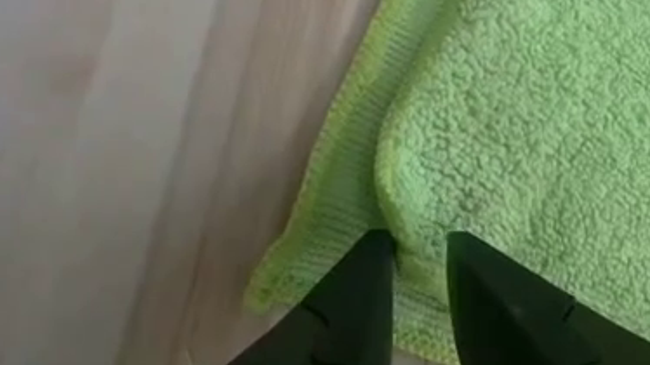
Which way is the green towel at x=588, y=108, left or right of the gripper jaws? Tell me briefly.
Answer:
right
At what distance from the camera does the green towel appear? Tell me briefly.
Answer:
Roughly 13.2cm.
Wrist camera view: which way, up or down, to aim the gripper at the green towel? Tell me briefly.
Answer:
Needs to go up.
